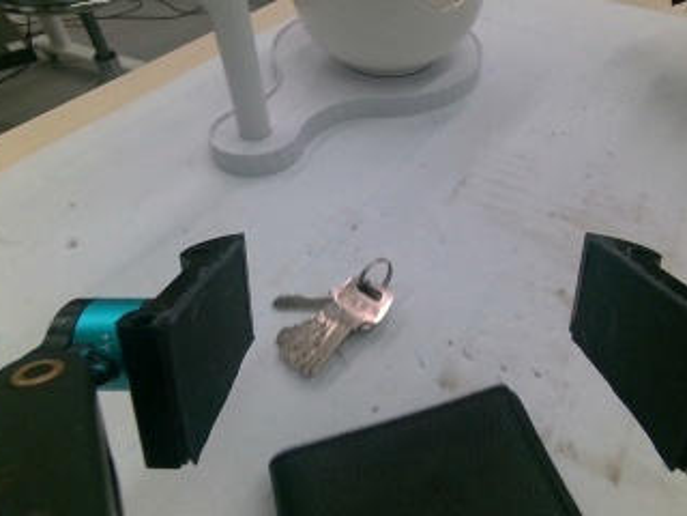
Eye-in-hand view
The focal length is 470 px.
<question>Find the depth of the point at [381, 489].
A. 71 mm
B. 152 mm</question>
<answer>B</answer>
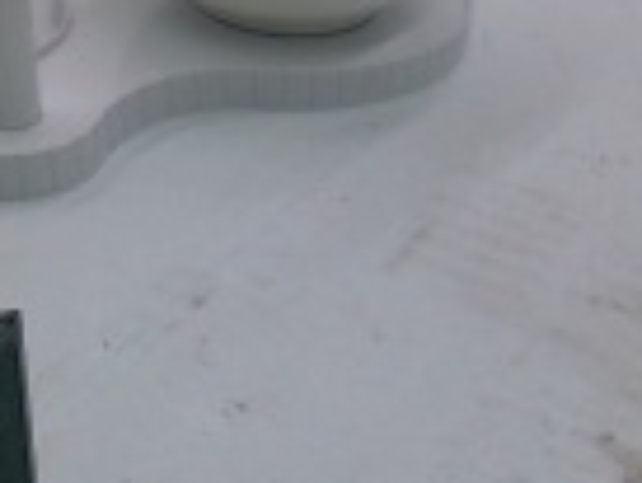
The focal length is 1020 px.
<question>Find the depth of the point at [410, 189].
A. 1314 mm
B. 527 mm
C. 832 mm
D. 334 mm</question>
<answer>D</answer>
